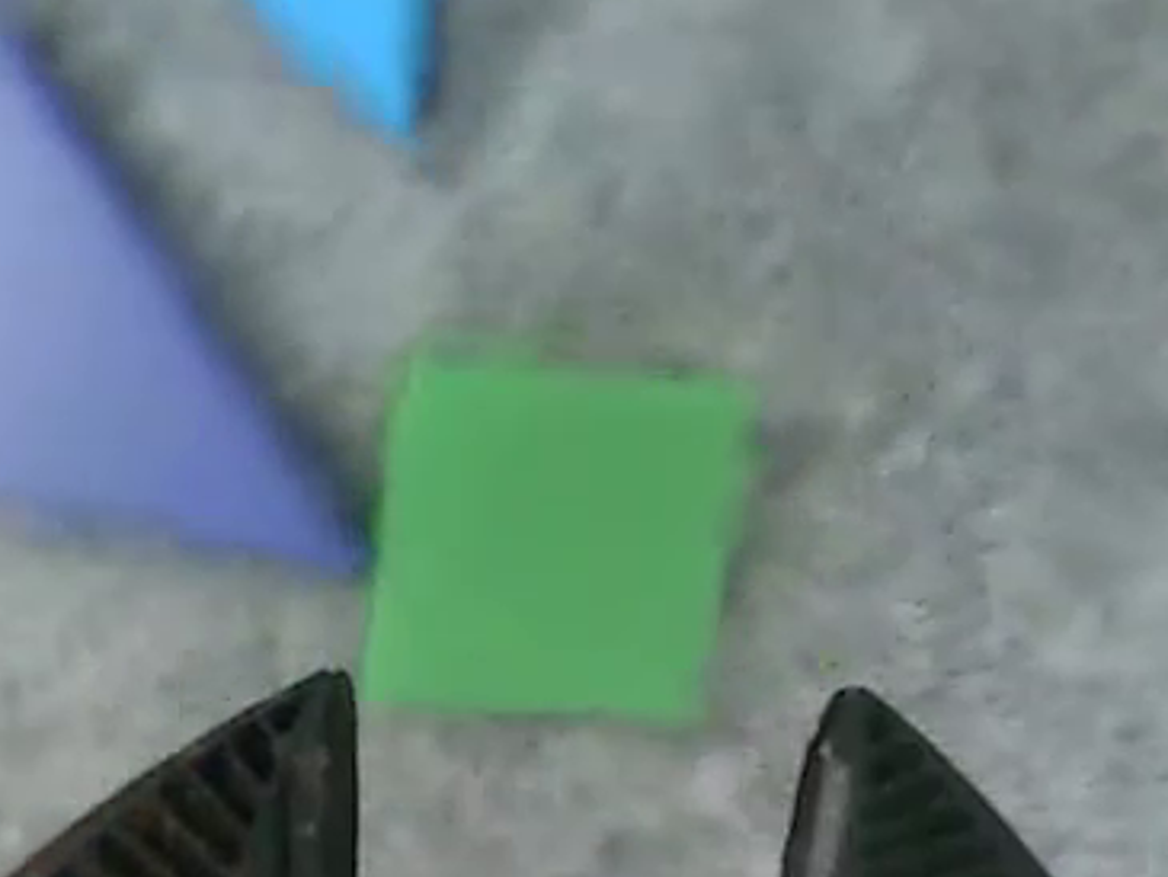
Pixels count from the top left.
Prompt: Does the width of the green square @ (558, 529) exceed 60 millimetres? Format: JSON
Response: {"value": false}

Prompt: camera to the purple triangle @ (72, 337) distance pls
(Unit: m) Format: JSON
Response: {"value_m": 0.135}

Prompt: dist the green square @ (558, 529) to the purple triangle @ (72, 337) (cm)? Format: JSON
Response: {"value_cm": 5.0}

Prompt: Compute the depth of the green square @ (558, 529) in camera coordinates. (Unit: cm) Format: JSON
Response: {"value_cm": 14.1}

